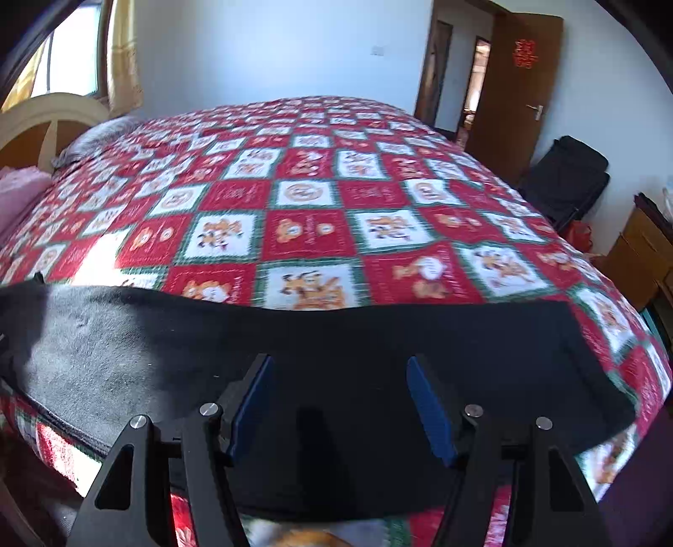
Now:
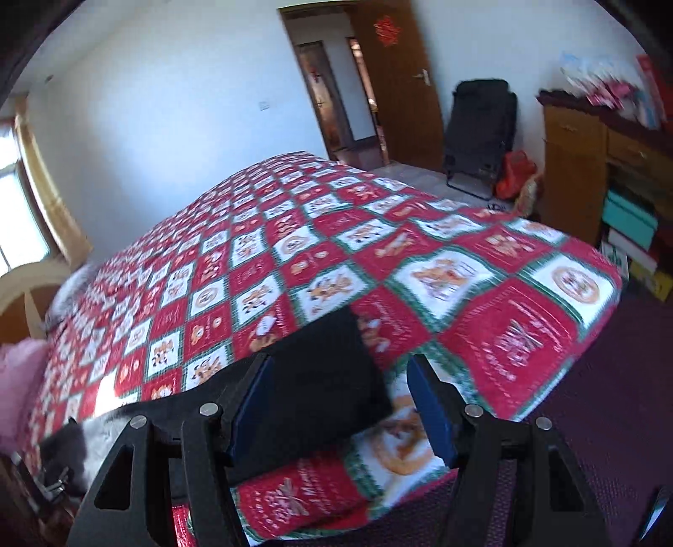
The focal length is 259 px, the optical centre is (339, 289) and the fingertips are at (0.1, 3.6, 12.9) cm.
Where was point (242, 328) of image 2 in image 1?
[376, 254]
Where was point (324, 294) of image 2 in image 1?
[499, 269]
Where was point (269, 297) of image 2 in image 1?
[413, 235]
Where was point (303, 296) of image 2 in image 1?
[472, 257]
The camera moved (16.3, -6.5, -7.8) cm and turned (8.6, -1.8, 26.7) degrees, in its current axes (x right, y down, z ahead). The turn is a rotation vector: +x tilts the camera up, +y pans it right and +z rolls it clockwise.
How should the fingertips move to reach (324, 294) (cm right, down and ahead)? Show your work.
Same point in image 1: (499, 269)
Lens distortion: too large to triangulate
Depth by eye ≈ 29.8 cm
Right of the camera = (x − centre x) × depth / focal length = (324 − 339) × 29.8 / 259 = -1.7 cm
Down from the camera = (y − centre y) × depth / focal length = (294 − 289) × 29.8 / 259 = 0.6 cm
From the fingertips = (right, down, depth) − fingertips = (-1.7, 0.6, 29.8) − (0.1, 3.6, 12.9) = (-1.8, -3.0, 16.9) cm
Is that point where the fingertips would close? no
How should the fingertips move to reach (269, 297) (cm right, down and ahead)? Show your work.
Same point in image 1: (413, 235)
Lens distortion: small
With the camera's turn undone = (413, 235) rotated by (-8.6, 1.8, -26.7) degrees = (397, 244)
Shift in x = 397 − 269 = 128 px
Pixels from centre = 397 − 339 = 58 px
Depth = (focal length × move right − pixels from centre × move ahead) / shift = (259 × 16.3 − 58 × (-7.8)) / 128 = (4221.7 − (-452.4)) / 128 = 4674.1 / 128 = 36.5 cm
Right of the camera ≈ -10.0 cm
Down from the camera ≈ 1.2 cm
From the fingertips = (right, down, depth) − fingertips = (-10.0, 1.2, 36.5) − (0.1, 3.6, 12.9) = (-10.1, -2.4, 23.6) cm
Is that point where the fingertips would close? no
